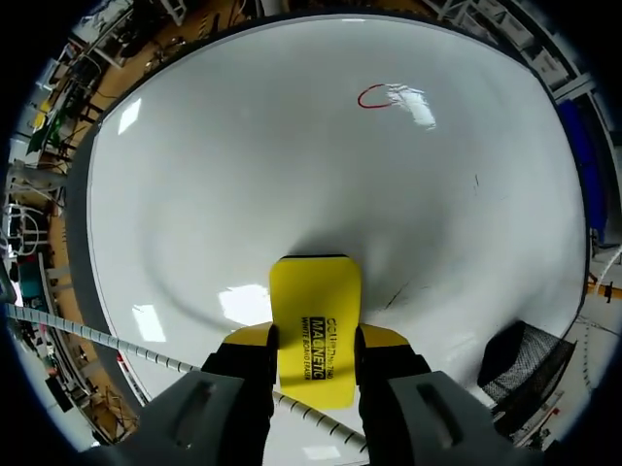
Input: Distance to the surface at (405, 280) exceeds distance to the eraser at (313, 321) by how much? Reply in plain English.
Output: It's 4.1 cm deeper.
Input: Please report the distance between the lens and the whiteboard at (244, 175). Reply in plain English.
Output: Estimated at 13.9 cm.
Input: How far off is the whiteboard at (244, 175) from the surface at (438, 236)? Reply in plain English.
Output: Just about 15.3 cm.
Input: In the actual world, the surface at (454, 230) is how far from the eraser at (313, 321)? Reply in plain English.
Output: About 12.7 cm, straight-line.
Input: depth of the surface at (248, 165)
Reply in plain English.
Output: Its depth is about 13.9 cm.
Input: What depth does the camera see the surface at (454, 230) at? Reply in plain English.
Output: It's roughly 13.6 cm from the lens.
Input: At what distance from the camera does the surface at (326, 95) appear? Reply in plain English.
Output: Looks like 13.6 cm.
Input: Estimate the camera's range to the surface at (438, 236). Reply in plain English.
Output: I'd estimate 13.7 cm.
